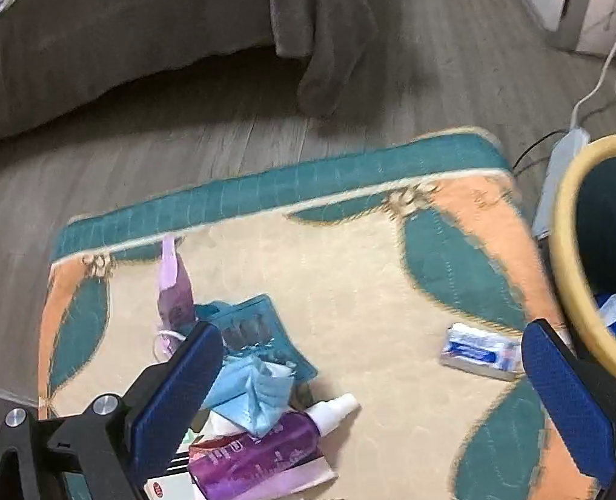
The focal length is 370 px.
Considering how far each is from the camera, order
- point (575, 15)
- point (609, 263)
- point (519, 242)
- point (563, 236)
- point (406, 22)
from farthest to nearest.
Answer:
point (406, 22) → point (575, 15) → point (609, 263) → point (519, 242) → point (563, 236)

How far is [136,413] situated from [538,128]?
0.765 metres

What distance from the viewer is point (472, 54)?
73.1cm

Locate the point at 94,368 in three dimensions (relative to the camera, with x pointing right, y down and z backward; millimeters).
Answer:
(-217, 120, -316)

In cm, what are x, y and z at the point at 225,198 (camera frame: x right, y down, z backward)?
(-8.0, -4.8, -35.2)

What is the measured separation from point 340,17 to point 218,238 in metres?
0.542

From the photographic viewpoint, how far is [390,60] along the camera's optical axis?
2.512 feet

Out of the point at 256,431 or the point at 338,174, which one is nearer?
the point at 256,431

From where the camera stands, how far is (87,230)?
1.260ft

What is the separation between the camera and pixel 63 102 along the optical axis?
839mm

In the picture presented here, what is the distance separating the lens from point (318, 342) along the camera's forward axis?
0.284 metres

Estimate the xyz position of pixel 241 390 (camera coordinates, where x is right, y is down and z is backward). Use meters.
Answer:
(-0.044, 0.088, -0.222)

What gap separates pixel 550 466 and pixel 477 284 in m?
0.155

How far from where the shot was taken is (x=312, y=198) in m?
0.330

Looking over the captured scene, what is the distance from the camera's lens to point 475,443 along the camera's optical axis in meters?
0.214

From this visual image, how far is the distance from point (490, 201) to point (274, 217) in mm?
193

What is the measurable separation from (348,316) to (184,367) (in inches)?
8.16

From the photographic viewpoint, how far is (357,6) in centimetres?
64.2

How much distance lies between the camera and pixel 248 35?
0.613m

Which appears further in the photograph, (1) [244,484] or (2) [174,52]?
(2) [174,52]

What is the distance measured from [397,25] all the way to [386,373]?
91.1 centimetres

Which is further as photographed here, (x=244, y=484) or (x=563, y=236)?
(x=563, y=236)

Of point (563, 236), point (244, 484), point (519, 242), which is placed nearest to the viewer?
point (244, 484)
